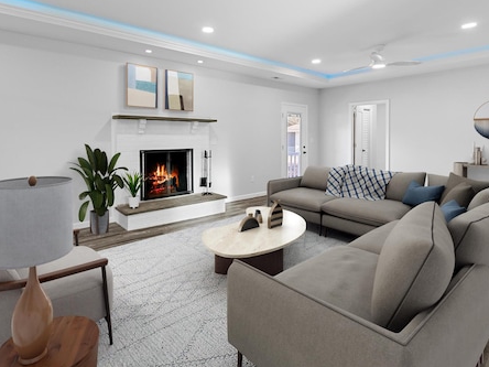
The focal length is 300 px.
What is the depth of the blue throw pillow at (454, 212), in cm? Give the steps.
Endpoints: (445, 220), (464, 207)
True span ≈ 16.5 cm
Apparent span = sqrt((464 - 445)^2 + (220 - 207)^2) = 23 px
Depth = focal length * true span / apparent span = 300 * 16.5 / 23 = 215.2 cm
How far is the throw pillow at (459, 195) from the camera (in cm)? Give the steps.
Endpoints: (443, 196), (473, 196)
True span ≈ 28.5 cm
Apparent span = 473 - 443 = 30 px
Depth = focal length * true span / apparent span = 300 * 28.5 / 30 = 285.0 cm
